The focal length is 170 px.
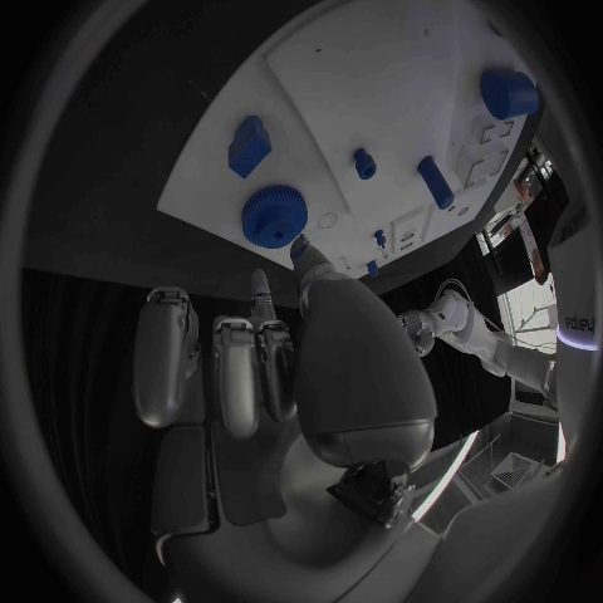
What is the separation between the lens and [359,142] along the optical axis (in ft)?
0.287

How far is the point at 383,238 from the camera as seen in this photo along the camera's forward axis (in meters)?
0.220

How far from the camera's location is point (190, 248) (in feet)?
0.506

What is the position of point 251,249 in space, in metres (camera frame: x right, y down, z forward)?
(-0.053, -0.048, 0.187)

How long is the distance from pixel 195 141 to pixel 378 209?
0.549ft

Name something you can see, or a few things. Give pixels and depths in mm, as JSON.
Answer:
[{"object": "blue gear", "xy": [275, 215], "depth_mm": 127}]

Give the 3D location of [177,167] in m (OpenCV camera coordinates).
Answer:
(-0.079, -0.070, 0.081)

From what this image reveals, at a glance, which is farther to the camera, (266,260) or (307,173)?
(266,260)

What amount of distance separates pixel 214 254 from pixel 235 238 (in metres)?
0.037

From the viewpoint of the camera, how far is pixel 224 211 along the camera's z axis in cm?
12.8

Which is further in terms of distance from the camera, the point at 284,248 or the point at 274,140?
the point at 284,248

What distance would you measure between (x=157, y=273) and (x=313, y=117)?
21.2 cm

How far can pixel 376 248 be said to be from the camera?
0.888 ft

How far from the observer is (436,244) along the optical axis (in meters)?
0.332

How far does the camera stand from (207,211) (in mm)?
121

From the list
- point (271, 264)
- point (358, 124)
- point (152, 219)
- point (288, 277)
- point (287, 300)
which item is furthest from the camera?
point (287, 300)

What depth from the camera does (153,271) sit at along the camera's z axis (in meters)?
0.160

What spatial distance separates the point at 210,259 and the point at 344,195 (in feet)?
0.515
